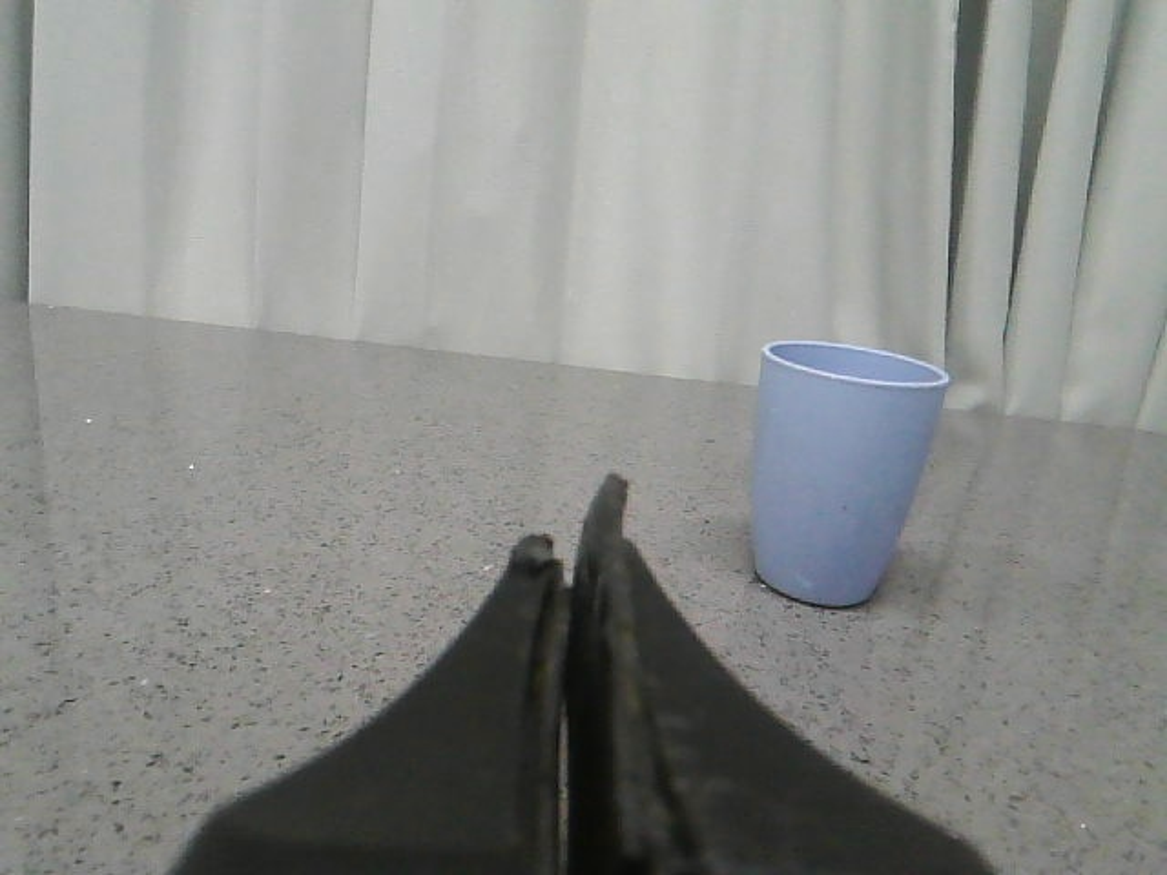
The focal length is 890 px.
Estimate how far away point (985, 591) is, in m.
0.43
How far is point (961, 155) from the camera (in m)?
0.75
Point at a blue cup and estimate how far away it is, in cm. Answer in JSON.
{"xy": [848, 414], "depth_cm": 35.9}
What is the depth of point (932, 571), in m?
0.45
